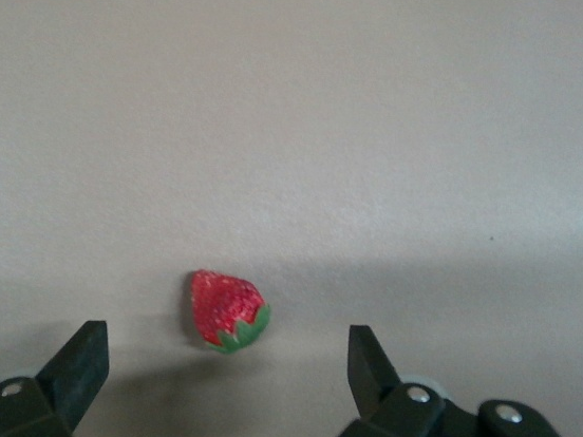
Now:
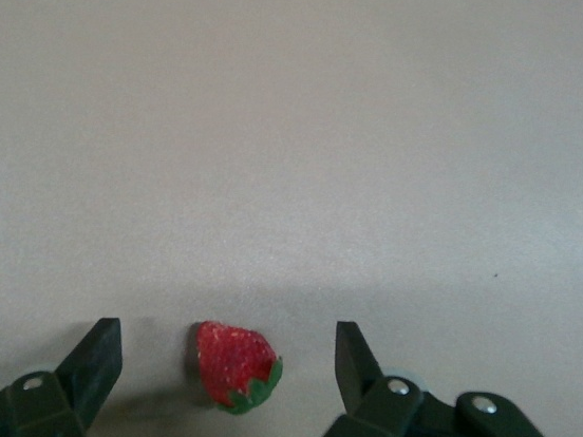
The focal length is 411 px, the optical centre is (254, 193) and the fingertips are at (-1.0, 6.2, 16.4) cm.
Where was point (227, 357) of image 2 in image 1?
[217, 301]
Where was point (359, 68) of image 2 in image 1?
[362, 29]
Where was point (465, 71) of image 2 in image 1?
[473, 32]
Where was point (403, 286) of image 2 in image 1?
[396, 246]
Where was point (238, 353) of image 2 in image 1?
[227, 298]
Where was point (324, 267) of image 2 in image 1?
[317, 224]
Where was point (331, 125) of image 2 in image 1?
[330, 87]
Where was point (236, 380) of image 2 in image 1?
[224, 321]
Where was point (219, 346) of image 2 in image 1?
[210, 291]
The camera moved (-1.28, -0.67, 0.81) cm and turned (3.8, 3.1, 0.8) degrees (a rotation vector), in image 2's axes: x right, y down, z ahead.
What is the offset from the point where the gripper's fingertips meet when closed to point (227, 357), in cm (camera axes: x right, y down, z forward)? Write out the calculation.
In image 1: (217, 301)
Lens distortion: small
With the camera's turn undone = (217, 301) rotated by (-3.8, -3.1, -0.8) degrees = (195, 332)
Parallax in x = 195 − 227 = -32 px
Pixels from centre = 195 − 254 = -59 px
Depth = (focal length × move right − pixels from centre × move ahead) ÷ parallax = (411 × (-1.28) − (-59) × 0.81) ÷ (-32) = (-526.08 − (-47.79)) ÷ (-32) = -478.29 ÷ (-32) = 14.9 cm
Right of the camera = (x − centre x) × depth ÷ focal length = (227 − 254) × 14.9 ÷ 411 = -1.0 cm
Down from the camera = (y − centre y) × depth ÷ focal length = (357 − 193) × 14.9 ÷ 411 = 5.9 cm
Offset = (right, down, depth) − fingertips = (-1.0, 5.9, 14.9) − (-1.0, 6.2, 16.4) = (0.0, -0.3, -1.5) cm
Between the fingers? yes
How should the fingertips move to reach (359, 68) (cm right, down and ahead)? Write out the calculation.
In image 1: (362, 29)
Lens distortion: small
With the camera's turn undone = (362, 29) rotated by (-3.8, -3.1, -0.8) degrees = (334, 60)
Parallax in x = 334 − 359 = -25 px
Pixels from centre = 334 − 254 = 80 px
Depth = (focal length × move right − pixels from centre × move ahead) ÷ parallax = (411 × (-1.28) − 80 × 0.81) ÷ (-25) = (-526.08 − 64.8) ÷ (-25) = -590.88 ÷ (-25) = 23.6 cm
Right of the camera = (x − centre x) × depth ÷ focal length = (359 − 254) × 23.6 ÷ 411 = 6.0 cm
Down from the camera = (y − centre y) × depth ÷ focal length = (68 − 193) × 23.6 ÷ 411 = -7.2 cm
Offset = (right, down, depth) − fingertips = (6.0, -7.2, 23.6) − (-1.0, 6.2, 16.4) = (7.0, -13.4, 7.2) cm
Between the fingers? no
